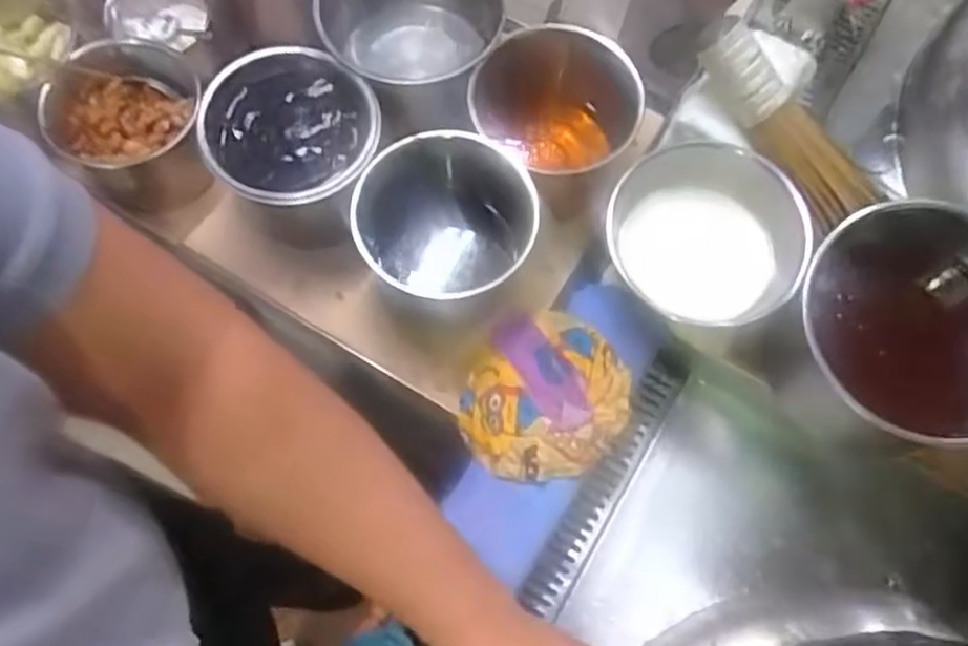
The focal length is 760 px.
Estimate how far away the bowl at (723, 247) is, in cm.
69.5
